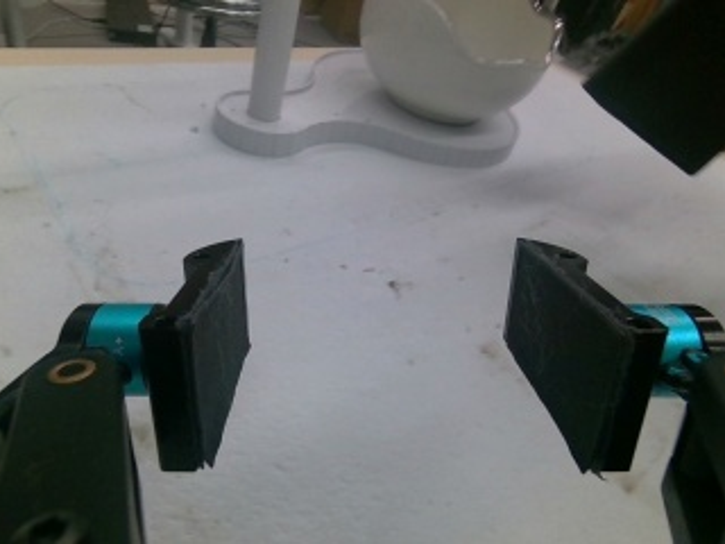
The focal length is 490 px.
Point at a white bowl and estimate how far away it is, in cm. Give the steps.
Location: (456, 51)
Opposite edges: (368, 62), (547, 62)
Apparent span = 547 − 368 = 179 px
True span ≈ 11.7 cm
Distance = focal length × true span / apparent span = 490 × 11.7 / 179 = 32.0 cm
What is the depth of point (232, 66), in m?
0.38
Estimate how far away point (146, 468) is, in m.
0.14
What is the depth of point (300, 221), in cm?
25.3
